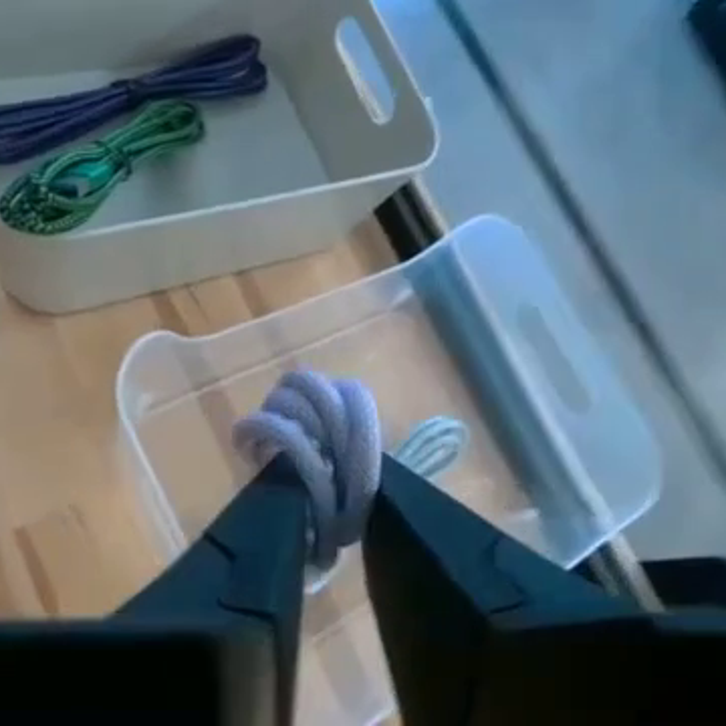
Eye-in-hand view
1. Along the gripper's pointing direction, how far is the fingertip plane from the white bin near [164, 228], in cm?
14.0 centimeters
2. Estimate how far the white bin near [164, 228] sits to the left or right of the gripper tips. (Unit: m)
left: 0.052 meters
